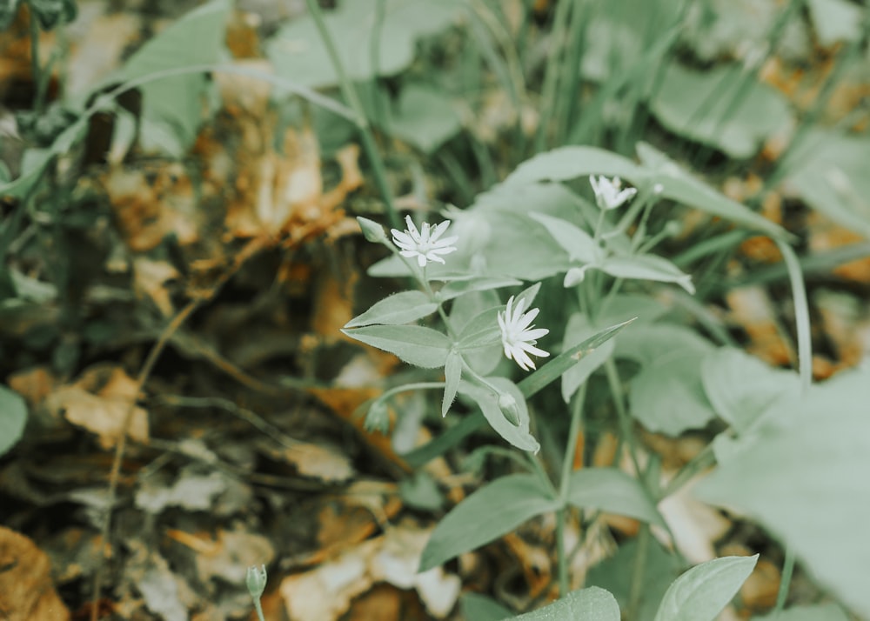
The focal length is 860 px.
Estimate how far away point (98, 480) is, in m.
0.239
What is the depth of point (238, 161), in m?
0.282
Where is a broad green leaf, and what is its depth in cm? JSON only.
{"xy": [699, 193], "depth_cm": 22.0}
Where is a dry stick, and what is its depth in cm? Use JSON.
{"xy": [140, 383], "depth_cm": 24.1}
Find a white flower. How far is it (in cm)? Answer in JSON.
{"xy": [520, 334], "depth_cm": 18.3}
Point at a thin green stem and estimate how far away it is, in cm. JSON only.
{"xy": [572, 440], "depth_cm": 21.1}
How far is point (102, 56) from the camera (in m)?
0.312
